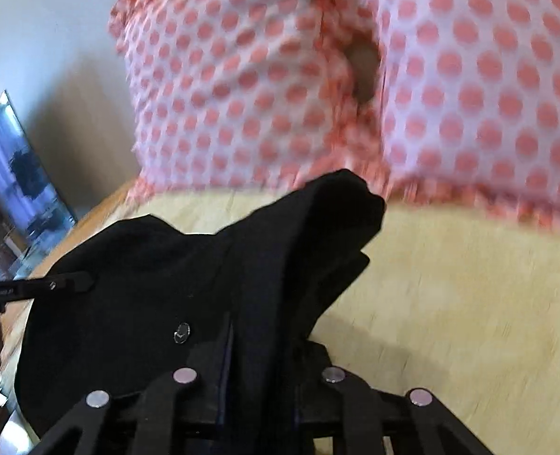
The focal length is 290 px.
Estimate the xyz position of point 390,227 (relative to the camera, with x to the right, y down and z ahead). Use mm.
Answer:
(117, -1, 290)

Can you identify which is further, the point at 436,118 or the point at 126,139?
the point at 126,139

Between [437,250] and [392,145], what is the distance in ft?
0.502

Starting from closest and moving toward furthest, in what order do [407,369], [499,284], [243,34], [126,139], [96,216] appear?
1. [407,369]
2. [499,284]
3. [243,34]
4. [96,216]
5. [126,139]

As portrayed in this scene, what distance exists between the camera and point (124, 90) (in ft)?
1.943

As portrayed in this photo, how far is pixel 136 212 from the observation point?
51.7 centimetres

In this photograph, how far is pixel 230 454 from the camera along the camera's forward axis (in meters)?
0.073

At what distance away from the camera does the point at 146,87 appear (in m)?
0.446

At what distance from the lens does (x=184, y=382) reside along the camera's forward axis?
68 millimetres

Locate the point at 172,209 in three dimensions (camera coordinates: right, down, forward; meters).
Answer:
(-0.184, -0.032, 0.471)

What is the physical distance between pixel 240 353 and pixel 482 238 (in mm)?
265

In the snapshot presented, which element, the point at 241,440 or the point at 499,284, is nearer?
the point at 241,440

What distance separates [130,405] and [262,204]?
342 millimetres

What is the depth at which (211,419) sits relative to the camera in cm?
5.9

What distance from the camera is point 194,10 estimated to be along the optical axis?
0.344m

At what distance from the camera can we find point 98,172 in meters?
0.859

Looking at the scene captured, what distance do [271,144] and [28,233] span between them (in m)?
2.866

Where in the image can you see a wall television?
(21,167)
